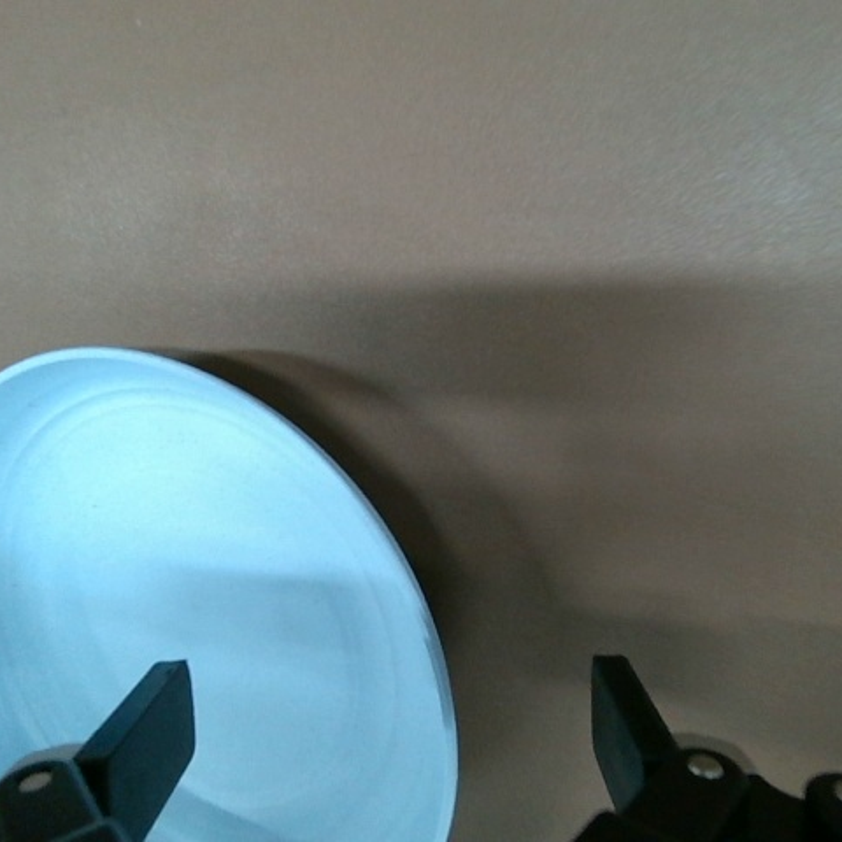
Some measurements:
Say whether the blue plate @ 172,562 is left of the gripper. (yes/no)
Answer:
Yes.
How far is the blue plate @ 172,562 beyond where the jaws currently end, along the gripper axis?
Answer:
About 5.9 cm.
